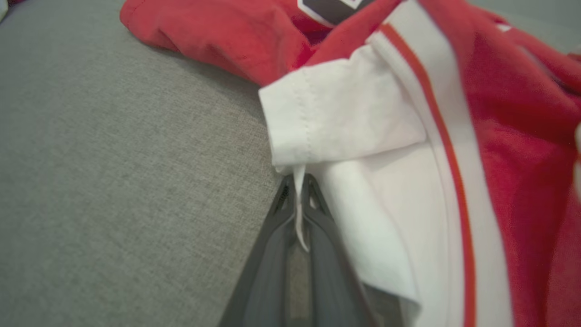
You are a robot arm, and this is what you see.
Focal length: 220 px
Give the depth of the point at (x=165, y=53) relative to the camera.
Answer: 16.5 cm.
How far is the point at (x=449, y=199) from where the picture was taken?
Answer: 9.0 cm.
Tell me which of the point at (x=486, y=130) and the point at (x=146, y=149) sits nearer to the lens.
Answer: The point at (x=486, y=130).
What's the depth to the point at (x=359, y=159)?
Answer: 8.8 cm.
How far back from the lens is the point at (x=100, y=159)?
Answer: 11.9 cm.
